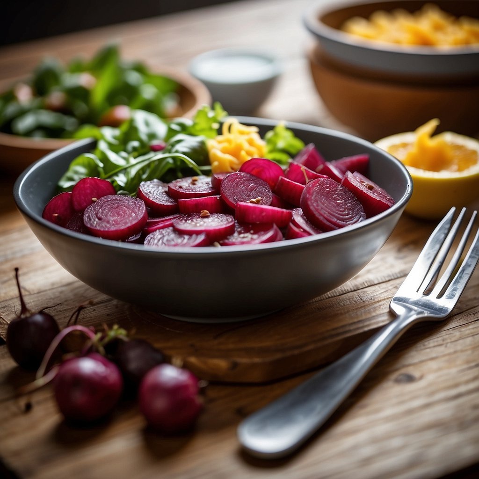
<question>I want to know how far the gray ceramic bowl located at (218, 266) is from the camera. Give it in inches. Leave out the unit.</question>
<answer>18.3</answer>
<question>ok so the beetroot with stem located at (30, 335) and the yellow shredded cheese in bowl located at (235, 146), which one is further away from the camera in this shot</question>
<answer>yellow shredded cheese in bowl</answer>
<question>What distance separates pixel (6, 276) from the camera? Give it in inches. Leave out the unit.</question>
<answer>23.1</answer>
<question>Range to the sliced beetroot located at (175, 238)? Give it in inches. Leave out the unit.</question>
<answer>19.3</answer>
